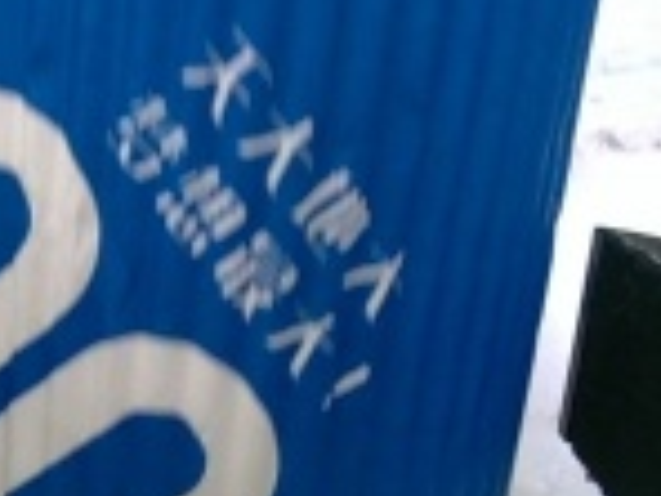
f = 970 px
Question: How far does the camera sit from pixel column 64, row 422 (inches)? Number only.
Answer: 3.0

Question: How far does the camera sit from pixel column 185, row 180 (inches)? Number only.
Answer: 2.9

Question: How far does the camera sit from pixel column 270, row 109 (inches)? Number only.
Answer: 2.8

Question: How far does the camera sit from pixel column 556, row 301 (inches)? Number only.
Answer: 13.6

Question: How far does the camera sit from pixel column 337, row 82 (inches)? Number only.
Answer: 2.9

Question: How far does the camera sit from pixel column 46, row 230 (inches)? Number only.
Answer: 2.9

